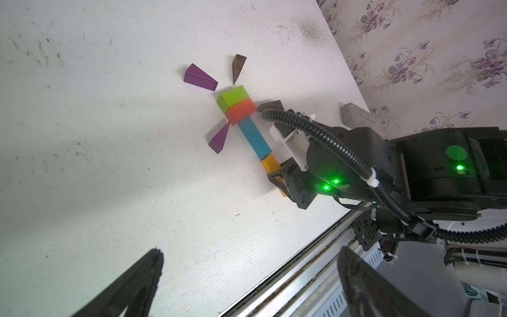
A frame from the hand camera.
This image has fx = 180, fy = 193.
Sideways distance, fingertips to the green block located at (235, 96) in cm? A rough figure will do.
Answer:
Estimate: 3 centimetres to the left.
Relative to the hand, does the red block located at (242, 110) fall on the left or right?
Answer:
Left.
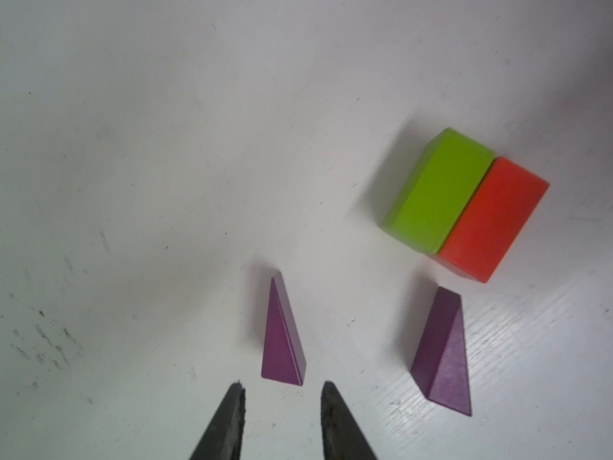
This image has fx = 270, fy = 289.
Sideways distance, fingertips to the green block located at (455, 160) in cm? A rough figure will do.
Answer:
Estimate: 9 centimetres to the right.
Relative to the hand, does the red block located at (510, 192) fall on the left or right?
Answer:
Right.
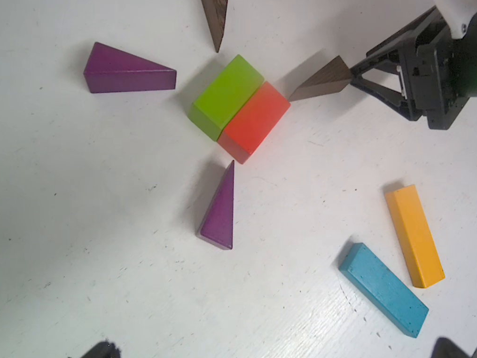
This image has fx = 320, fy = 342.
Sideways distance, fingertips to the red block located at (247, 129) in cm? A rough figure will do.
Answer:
Estimate: 2 centimetres to the left.
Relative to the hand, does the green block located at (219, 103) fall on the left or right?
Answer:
Left.
